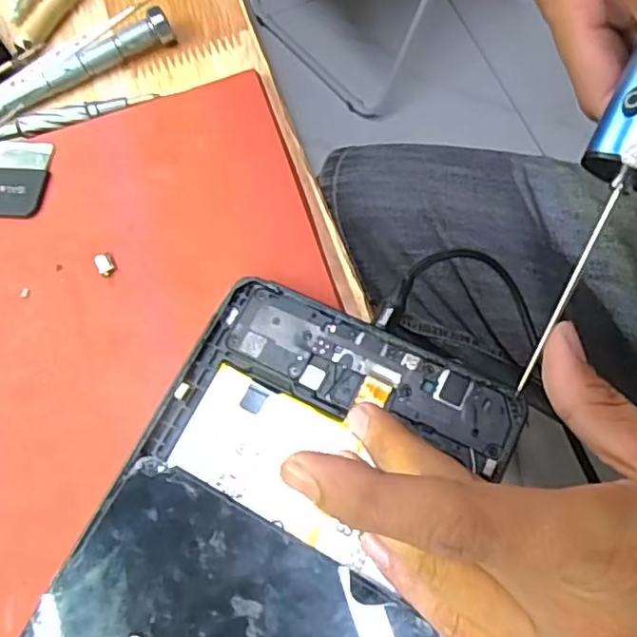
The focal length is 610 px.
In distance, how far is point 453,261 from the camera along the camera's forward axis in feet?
1.486

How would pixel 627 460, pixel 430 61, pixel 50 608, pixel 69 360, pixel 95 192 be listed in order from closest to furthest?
pixel 627 460 → pixel 50 608 → pixel 69 360 → pixel 95 192 → pixel 430 61

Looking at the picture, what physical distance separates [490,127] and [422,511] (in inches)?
44.03

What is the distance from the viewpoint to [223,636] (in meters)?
0.199

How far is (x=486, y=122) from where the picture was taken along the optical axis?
114.6cm

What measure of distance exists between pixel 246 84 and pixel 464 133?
36.93 inches

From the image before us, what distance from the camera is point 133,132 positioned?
11.64 inches

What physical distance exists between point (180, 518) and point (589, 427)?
14.0cm

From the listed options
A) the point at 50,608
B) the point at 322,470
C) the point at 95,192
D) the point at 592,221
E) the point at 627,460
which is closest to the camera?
the point at 322,470

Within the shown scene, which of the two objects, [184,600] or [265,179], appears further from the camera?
[265,179]

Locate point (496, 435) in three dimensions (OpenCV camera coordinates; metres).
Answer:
(0.065, 0.043, 0.222)

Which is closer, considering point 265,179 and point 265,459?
point 265,459

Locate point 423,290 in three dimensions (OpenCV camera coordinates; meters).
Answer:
(0.080, -0.021, 0.468)

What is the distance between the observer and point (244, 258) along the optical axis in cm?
26.5

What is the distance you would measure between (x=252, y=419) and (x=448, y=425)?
7.3cm

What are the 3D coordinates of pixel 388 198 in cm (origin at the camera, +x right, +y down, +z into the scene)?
(5.2, -9.0, 45.8)

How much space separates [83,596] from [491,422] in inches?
6.07

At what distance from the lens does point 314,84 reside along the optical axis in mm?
1151

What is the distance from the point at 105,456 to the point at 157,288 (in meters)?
0.073

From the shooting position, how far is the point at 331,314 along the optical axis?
0.801 feet

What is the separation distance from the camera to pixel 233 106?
0.298m

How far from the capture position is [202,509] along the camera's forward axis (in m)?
0.216

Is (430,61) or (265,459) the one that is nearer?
(265,459)
